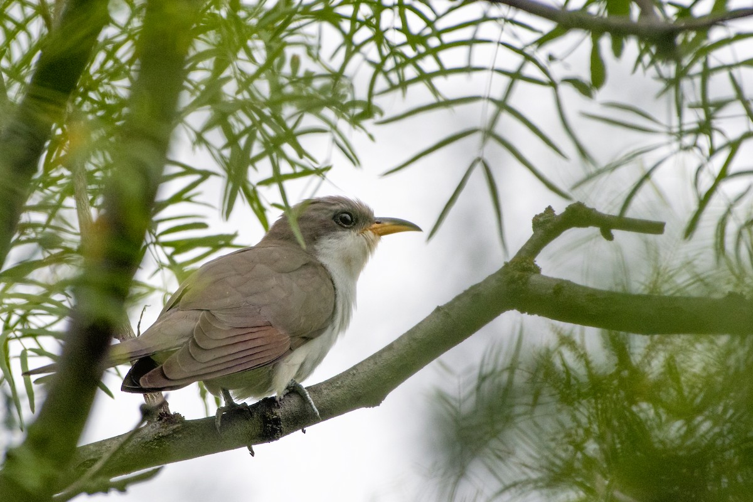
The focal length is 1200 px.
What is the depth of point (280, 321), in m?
0.714
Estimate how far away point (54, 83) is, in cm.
38.1
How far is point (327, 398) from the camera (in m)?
0.613
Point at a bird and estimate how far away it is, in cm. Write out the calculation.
Location: (262, 307)
Opposite edges: (127, 391), (403, 219)
Size in pixels = sqrt((403 - 127)**2 + (391 - 219)**2) = 325 px
Actual size ~ 19.4 cm
Distance = focal length * actual size / size in pixels = 1200 * 19.4 / 325 = 71.6 cm
